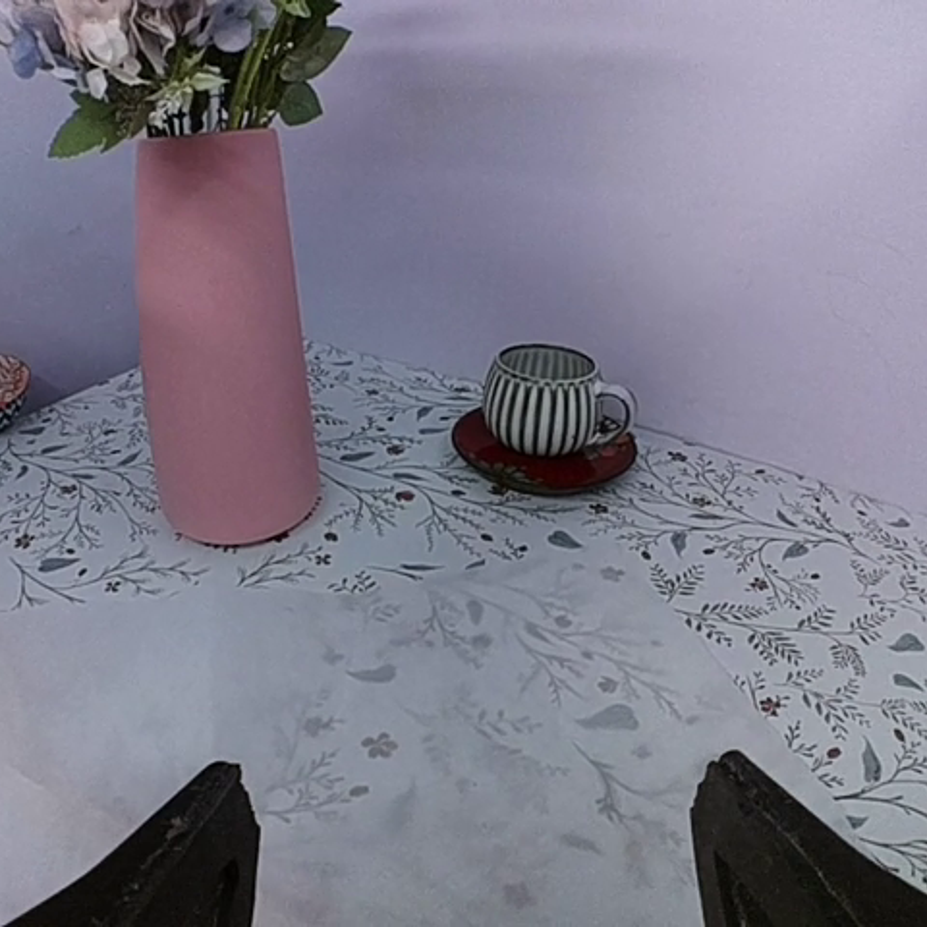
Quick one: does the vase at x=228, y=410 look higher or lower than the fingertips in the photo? higher
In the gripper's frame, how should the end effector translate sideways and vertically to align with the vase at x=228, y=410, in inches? 5.8in to the left, then 2.0in down
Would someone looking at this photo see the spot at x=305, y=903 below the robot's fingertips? yes
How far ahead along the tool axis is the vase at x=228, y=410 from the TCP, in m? approx. 0.302m
